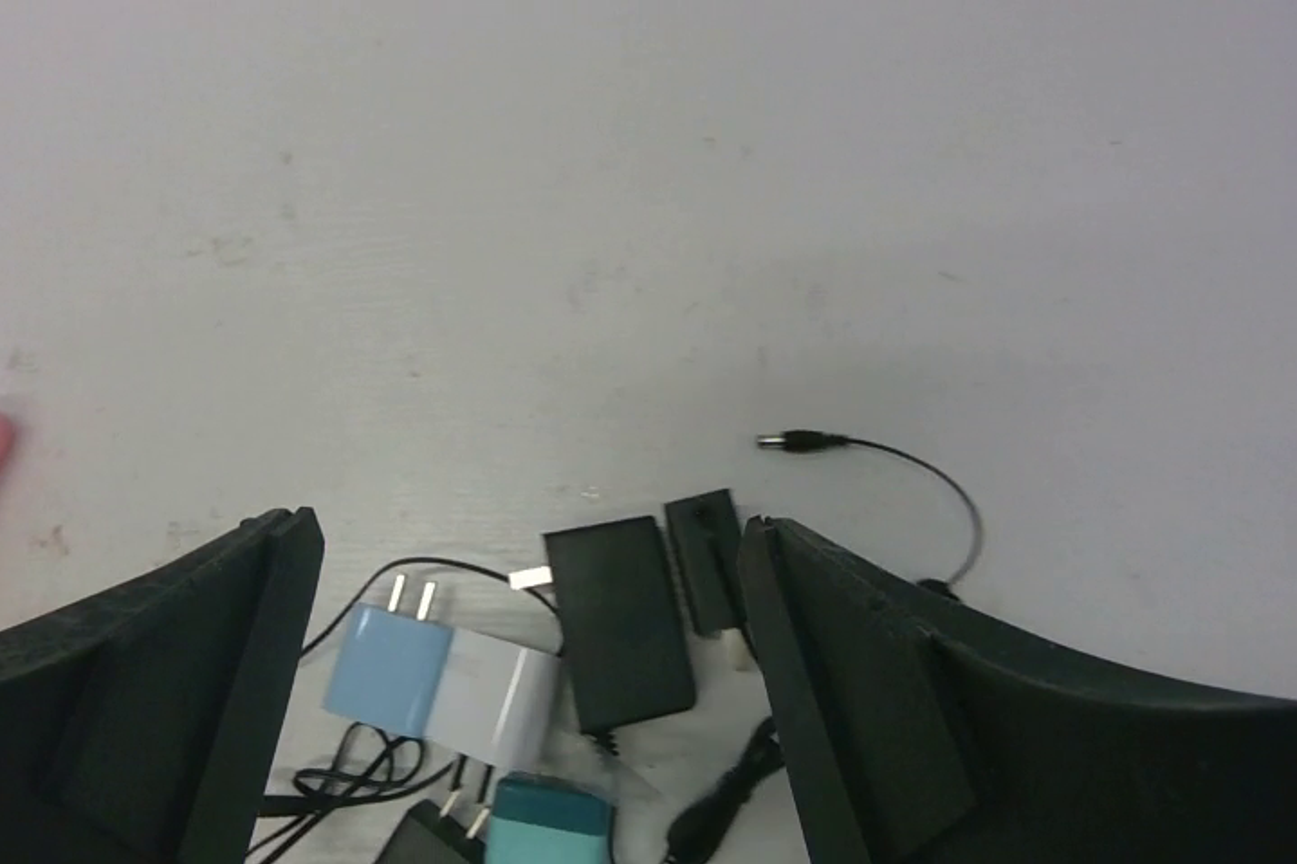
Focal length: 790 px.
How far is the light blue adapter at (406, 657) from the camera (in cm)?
31.8
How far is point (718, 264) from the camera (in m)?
0.346
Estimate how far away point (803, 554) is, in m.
0.116
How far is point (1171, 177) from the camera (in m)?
0.326
